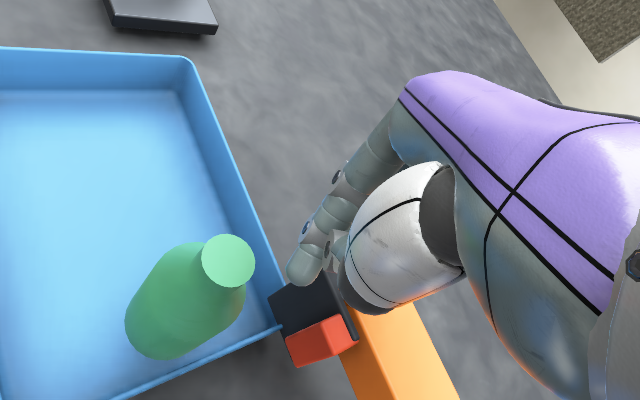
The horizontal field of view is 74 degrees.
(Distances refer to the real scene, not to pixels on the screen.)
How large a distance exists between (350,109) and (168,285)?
359 mm

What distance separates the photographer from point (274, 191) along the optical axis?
0.378 m

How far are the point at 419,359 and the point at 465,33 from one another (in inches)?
27.89

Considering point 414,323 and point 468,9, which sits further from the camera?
point 468,9

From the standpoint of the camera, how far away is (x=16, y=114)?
11.19 inches

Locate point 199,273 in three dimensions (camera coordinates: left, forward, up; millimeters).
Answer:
(46, 162, -28)

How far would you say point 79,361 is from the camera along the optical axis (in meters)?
0.241

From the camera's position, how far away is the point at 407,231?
9.2 centimetres

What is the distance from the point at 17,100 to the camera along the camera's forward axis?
28.9cm

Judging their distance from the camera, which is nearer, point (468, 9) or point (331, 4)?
point (331, 4)

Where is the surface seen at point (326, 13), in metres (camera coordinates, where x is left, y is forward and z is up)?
(-0.009, 0.558, 0.246)

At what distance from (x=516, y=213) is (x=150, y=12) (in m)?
0.383

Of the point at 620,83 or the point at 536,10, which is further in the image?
the point at 536,10

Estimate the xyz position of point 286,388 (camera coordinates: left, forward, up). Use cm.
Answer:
(2.4, 30.3, -13.5)

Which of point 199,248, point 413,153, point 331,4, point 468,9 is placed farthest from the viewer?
point 468,9

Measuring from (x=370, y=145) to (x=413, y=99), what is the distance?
0.032 metres

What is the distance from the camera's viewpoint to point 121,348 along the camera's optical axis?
10.02 inches

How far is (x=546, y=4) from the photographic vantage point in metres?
1.607

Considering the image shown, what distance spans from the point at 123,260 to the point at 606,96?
1738 mm

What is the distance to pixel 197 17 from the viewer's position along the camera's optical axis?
1.285 ft

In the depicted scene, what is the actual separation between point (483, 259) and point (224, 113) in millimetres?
349

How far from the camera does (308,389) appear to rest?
311mm

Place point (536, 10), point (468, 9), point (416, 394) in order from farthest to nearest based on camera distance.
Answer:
1. point (536, 10)
2. point (468, 9)
3. point (416, 394)
